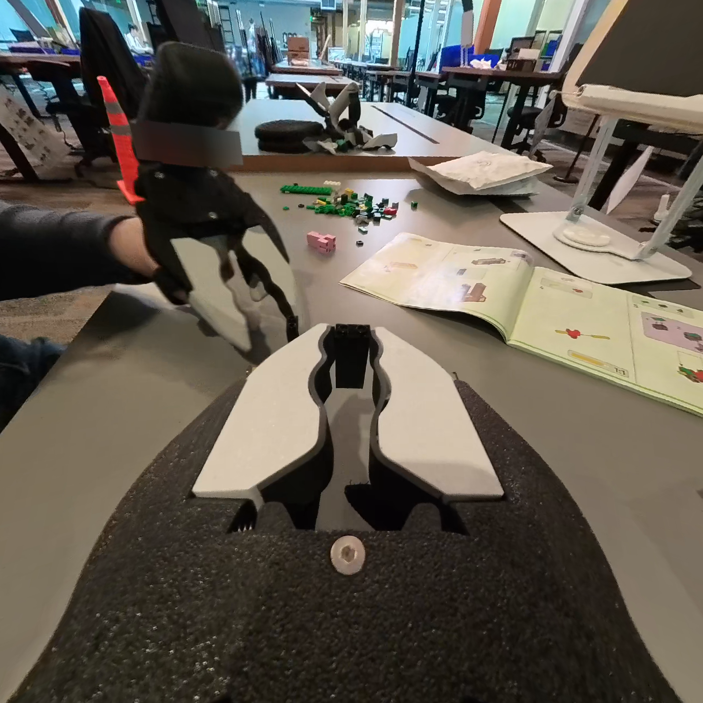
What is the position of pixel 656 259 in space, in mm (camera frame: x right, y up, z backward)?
(421, 127, -407)

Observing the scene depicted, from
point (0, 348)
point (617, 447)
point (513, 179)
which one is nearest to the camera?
point (617, 447)

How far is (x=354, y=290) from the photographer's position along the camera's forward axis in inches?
13.20

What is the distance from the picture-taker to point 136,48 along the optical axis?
12.219ft

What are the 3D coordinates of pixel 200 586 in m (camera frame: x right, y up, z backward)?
(-0.023, -0.036, -0.046)

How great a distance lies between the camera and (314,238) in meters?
0.397

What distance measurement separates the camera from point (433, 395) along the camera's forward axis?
8.8 cm

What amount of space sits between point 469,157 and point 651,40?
32.8 cm

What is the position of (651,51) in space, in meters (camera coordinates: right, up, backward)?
(0.336, 0.335, -0.330)

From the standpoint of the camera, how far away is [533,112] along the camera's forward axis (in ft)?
10.249

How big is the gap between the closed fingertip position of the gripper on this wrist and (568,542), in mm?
107

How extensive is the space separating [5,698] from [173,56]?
296 millimetres

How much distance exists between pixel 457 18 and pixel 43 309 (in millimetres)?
6807

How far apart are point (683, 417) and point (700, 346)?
111 mm

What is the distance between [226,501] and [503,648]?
0.171 ft

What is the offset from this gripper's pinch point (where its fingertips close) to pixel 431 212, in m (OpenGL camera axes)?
(0.140, 0.233, -0.372)

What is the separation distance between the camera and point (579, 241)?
0.425 meters

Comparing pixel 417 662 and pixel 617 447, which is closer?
pixel 417 662

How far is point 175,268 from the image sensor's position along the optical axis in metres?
0.202

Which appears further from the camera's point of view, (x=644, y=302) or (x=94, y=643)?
(x=644, y=302)

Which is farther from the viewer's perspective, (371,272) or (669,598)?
(371,272)

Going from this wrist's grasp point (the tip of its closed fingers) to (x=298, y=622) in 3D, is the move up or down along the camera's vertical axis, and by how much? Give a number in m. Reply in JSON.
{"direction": "down", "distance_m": 0.048}

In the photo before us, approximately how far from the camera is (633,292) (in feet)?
1.157

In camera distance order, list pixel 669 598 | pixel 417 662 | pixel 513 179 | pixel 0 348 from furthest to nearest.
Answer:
pixel 513 179, pixel 0 348, pixel 669 598, pixel 417 662

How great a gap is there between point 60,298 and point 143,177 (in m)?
1.711

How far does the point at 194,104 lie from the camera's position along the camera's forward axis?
0.549 feet

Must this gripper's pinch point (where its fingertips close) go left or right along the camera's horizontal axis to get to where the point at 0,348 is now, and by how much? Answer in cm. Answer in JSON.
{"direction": "left", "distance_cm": 35.8}
